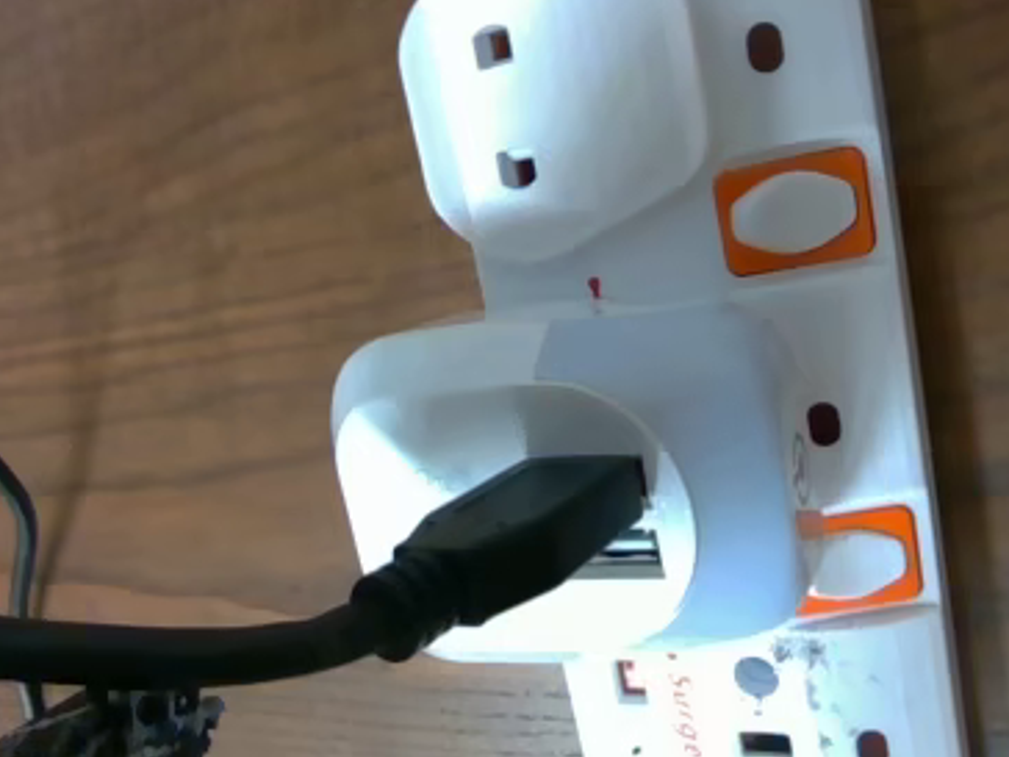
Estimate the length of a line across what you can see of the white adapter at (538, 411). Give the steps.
True size ≈ 8.4 cm
Edges: (336, 438), (911, 364)
Apparent size = √((911 − 336)² + (438 − 364)²) = 580 px
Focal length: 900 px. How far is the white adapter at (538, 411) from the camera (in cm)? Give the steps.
Distance = focal length × true size / apparent size = 900 × 8.4 / 580 = 13.0 cm
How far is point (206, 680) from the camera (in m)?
0.07
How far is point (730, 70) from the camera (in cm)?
12.6
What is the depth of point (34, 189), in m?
0.22
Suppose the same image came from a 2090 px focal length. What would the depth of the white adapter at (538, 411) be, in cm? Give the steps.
Distance = focal length × true size / apparent size = 2090 × 8.4 / 580 = 30.3 cm
